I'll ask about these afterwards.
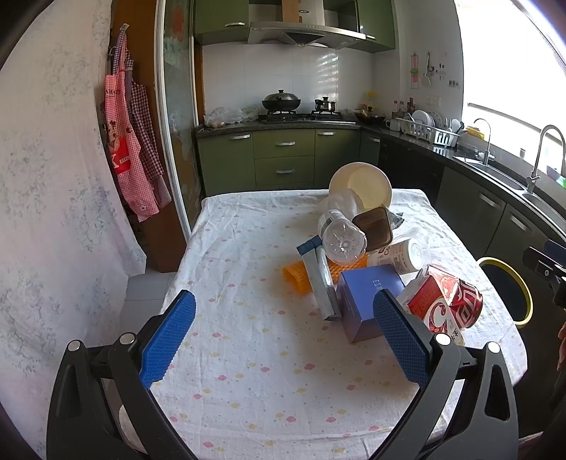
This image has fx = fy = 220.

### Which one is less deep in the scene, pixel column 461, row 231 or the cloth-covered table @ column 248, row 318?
cloth-covered table @ column 248, row 318

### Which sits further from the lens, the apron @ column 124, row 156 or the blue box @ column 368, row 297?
apron

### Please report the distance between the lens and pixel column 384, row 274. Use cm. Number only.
25.5

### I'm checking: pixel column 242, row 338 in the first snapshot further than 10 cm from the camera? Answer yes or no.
yes

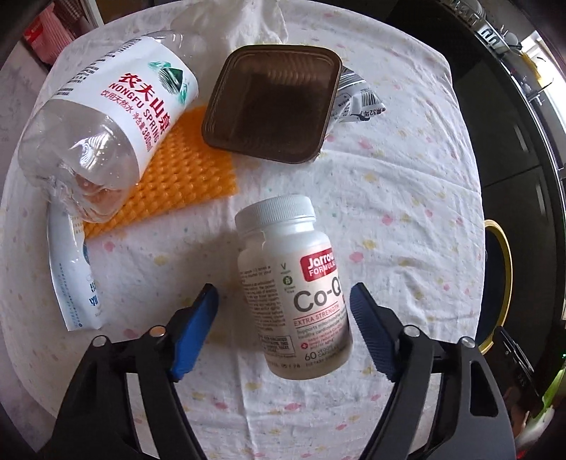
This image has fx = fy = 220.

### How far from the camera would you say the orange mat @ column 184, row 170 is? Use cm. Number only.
10.9

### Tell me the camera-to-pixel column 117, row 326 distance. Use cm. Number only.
10.7

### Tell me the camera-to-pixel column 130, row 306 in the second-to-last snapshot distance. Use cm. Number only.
102.4

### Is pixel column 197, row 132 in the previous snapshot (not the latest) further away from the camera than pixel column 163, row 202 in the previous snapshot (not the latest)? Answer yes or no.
yes

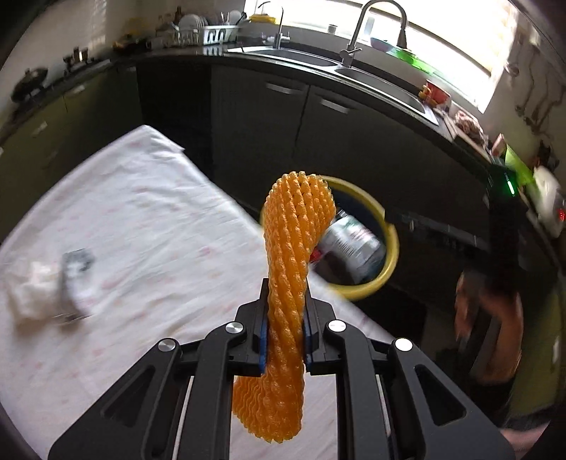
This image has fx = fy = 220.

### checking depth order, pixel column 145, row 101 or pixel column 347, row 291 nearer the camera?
pixel column 347, row 291

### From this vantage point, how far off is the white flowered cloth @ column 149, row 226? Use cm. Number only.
23.6

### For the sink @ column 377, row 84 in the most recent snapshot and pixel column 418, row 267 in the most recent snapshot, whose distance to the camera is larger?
pixel column 418, row 267 in the most recent snapshot

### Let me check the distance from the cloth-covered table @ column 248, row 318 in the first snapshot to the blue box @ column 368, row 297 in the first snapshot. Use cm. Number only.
15.4

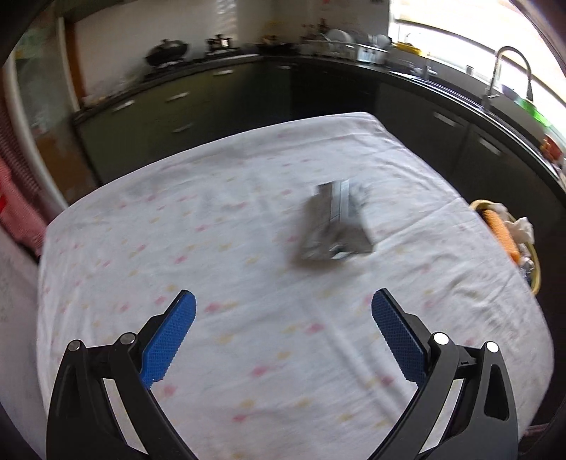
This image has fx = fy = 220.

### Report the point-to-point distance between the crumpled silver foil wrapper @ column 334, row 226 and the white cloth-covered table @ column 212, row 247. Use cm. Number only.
10.9

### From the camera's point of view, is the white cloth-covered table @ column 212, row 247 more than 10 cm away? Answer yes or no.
yes

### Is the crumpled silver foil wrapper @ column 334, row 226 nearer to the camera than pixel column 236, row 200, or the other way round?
crumpled silver foil wrapper @ column 334, row 226

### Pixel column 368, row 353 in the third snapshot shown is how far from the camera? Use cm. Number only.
6.1

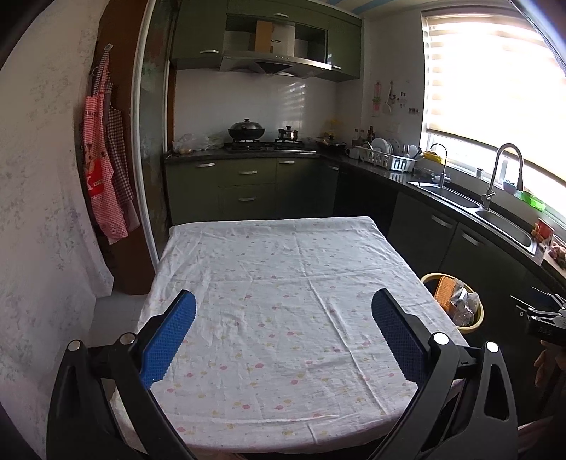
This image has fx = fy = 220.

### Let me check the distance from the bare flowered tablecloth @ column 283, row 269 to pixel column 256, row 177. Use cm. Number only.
132.0

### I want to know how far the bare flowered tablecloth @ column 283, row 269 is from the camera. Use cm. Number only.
46.5

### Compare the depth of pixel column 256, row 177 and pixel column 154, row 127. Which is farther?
pixel column 256, row 177

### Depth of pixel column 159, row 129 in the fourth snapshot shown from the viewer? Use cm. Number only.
106.3

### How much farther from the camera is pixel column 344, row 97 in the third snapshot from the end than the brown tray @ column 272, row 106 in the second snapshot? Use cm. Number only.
41.7

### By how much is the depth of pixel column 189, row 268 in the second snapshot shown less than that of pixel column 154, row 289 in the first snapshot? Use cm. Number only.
104.3

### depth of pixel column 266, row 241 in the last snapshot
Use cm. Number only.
56.7

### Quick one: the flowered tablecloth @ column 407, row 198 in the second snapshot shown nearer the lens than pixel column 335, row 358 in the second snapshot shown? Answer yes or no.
no

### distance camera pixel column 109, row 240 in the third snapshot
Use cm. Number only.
21.4

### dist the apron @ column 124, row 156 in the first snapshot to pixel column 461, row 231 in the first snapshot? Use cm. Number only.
162.6

